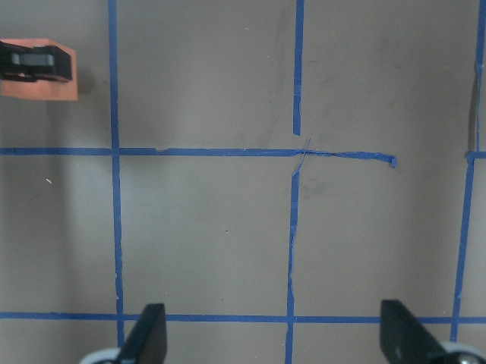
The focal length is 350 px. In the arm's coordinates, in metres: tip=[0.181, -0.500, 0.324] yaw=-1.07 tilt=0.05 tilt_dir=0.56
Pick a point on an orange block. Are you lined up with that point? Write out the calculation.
Orange block: pixel (39, 90)
Going straight down, the gripper lands at: (254, 208)
Offset right in the image ≈ -0.252 m
Offset up in the image ≈ 0.156 m
Image right, in the arm's axes = (cos(yaw), sin(yaw)) = (cos(-1.07), sin(-1.07)) = (0.480, -0.877)
Image up, in the arm's axes = (-sin(yaw), cos(yaw)) = (0.877, 0.480)
Move = offset right · image right + offset up · image up = -0.252 · (0.480, -0.877) + 0.156 · (0.877, 0.480) = (0.016, 0.296) m
Target = tip + move = (0.181, -0.500) + (0.016, 0.296) = (0.197, -0.204) m
Distance to move = √(0.016² + 0.296²) = 0.296 m
Lined up (within 0.02 m)? 0.296 ≥ 0.02, so no
